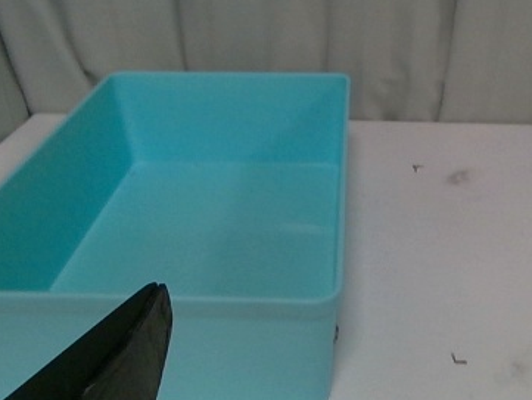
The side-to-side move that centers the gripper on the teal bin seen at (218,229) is 12 cm to the left.
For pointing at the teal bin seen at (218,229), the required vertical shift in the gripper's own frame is down.
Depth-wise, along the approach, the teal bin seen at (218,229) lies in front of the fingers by 35 cm.
